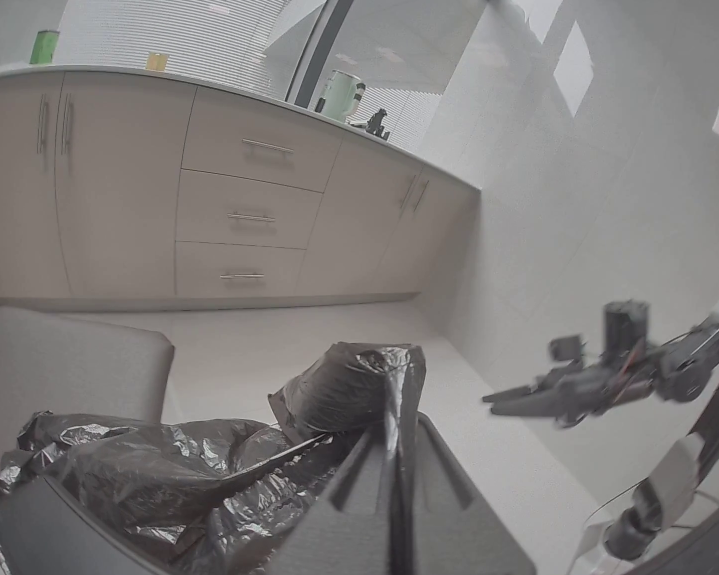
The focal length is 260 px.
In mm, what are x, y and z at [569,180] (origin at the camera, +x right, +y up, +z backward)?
(854, 445, -798)

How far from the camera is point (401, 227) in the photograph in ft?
3.67

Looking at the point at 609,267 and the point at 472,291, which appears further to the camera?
the point at 472,291

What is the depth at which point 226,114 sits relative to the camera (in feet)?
1.88

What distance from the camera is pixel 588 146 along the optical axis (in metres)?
0.70

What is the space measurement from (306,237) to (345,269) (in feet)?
0.83

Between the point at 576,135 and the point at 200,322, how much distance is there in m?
1.70

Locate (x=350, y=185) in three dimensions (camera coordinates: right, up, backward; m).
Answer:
(-0.038, 0.361, -0.879)

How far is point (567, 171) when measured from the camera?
0.80 m

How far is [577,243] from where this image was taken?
0.80 m

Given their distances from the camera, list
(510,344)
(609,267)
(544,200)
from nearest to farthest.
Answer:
(609,267) → (544,200) → (510,344)

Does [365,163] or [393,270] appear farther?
[393,270]

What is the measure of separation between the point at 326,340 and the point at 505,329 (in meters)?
0.83

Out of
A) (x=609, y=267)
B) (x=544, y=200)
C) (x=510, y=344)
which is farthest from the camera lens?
(x=510, y=344)

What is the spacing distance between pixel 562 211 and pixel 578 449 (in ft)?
3.32

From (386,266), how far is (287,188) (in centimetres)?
61.0

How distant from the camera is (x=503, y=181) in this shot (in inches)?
41.48

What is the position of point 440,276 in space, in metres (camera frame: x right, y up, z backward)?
(0.457, 0.065, -1.420)

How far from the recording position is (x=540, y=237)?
36.71 inches

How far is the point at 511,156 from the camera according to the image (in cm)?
100.5

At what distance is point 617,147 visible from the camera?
23.88 inches

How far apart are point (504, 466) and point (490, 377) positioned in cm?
48.1

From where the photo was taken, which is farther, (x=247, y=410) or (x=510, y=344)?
(x=510, y=344)
